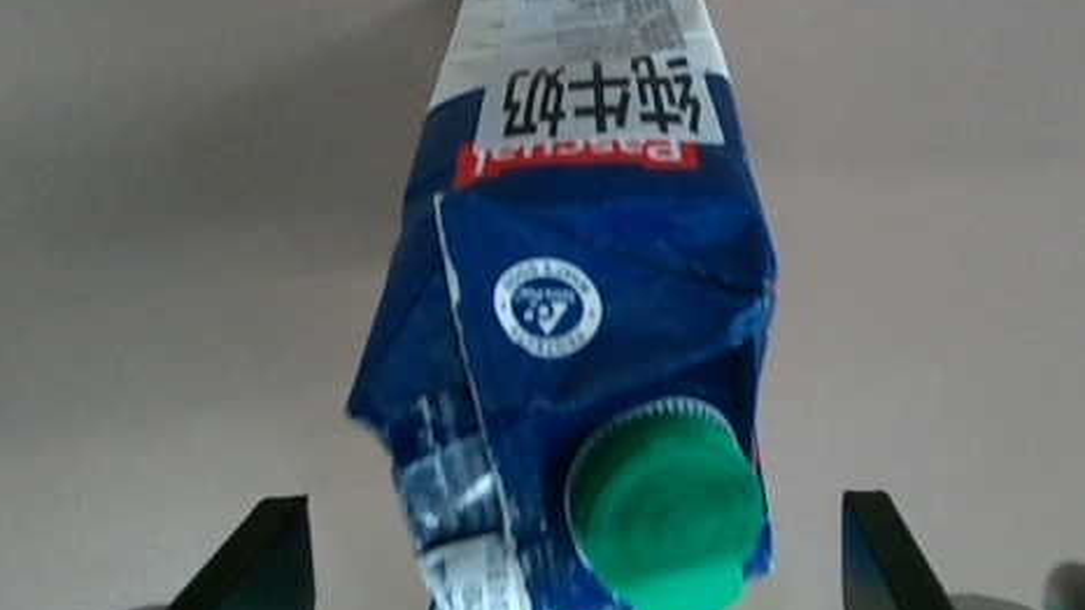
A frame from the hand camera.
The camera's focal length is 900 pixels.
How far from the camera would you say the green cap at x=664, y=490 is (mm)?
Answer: The green cap at x=664, y=490 sits about 139 millimeters away.
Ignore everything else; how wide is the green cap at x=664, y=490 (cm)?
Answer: That'd be about 3.0 centimeters.
